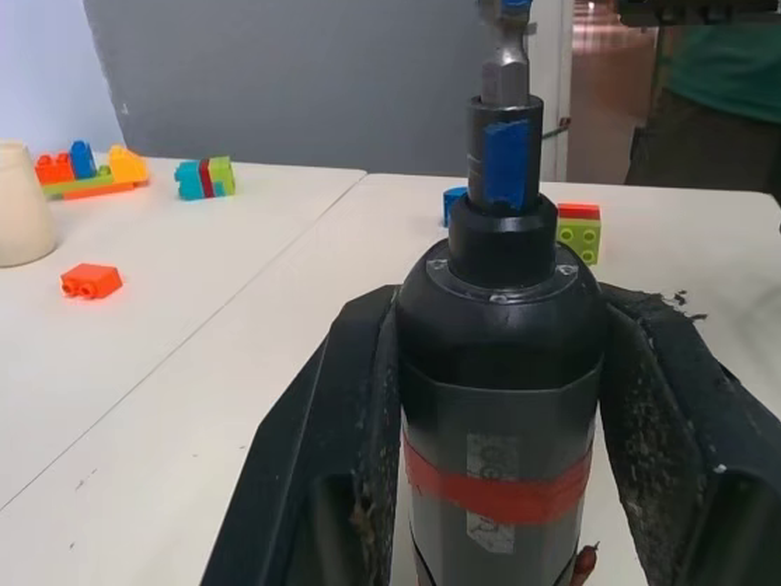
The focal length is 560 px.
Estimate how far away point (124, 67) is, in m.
0.749
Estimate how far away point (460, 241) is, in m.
0.079
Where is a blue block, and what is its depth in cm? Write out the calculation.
Position in the image: (82, 154)
Opposite edges: (77, 140), (86, 178)
Size in pixels = √((86 − 77)² + (178 − 140)²) = 39 px
Actual size ≈ 3.9 cm
Distance = focal length × actual size ÷ size in pixels = 560 × 3.9 ÷ 39 = 56.0 cm
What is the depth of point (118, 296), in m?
0.386
